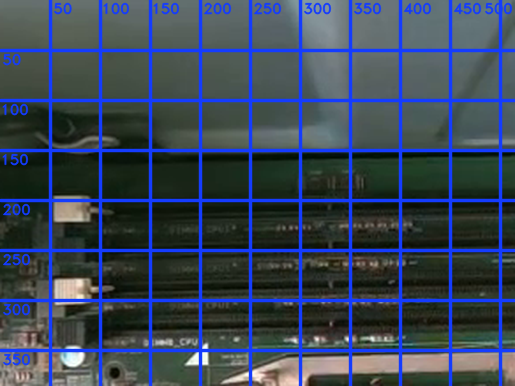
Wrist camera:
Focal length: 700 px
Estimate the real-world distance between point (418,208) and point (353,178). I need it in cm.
1.9 cm
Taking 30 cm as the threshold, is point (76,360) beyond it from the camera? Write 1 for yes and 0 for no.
0
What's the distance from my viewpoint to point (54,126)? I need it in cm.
Close to 16.9 cm.
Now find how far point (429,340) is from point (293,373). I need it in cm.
Around 3.7 cm, point to point.
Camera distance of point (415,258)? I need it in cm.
Estimated at 18.2 cm.
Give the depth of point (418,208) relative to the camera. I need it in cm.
The camera is 18.3 cm from point (418,208).
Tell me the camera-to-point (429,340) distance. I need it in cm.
About 18.0 cm from the camera.
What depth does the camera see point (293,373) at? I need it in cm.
That's 18.4 cm.
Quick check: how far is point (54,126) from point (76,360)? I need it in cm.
It comes to 6.2 cm.
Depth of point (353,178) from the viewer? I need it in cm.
Approximately 18.7 cm.
